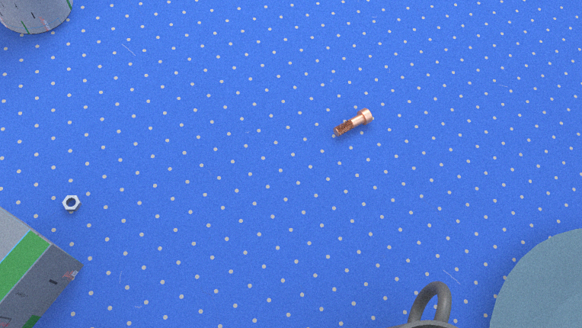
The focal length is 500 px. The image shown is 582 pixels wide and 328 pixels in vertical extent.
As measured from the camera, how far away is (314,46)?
20.83 inches

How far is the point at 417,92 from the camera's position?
0.522 m

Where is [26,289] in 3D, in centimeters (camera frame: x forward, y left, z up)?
(35.2, 18.6, -8.8)

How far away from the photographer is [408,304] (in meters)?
0.441

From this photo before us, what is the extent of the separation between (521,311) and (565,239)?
8.3cm

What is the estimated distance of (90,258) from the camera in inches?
16.75

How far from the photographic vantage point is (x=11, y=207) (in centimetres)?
43.4

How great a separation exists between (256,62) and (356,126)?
0.123 m

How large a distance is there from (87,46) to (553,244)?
0.485m

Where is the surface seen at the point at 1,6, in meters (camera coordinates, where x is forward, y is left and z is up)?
(0.456, 0.263, 0.143)

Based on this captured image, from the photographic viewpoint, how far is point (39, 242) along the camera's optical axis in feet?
1.137

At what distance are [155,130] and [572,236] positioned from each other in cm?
40.3

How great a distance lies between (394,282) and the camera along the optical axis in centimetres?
44.6

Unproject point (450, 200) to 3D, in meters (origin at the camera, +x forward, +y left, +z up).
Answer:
(0.481, -0.154, -0.036)

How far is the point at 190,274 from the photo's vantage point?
1.410 feet

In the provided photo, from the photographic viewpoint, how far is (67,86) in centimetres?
48.1
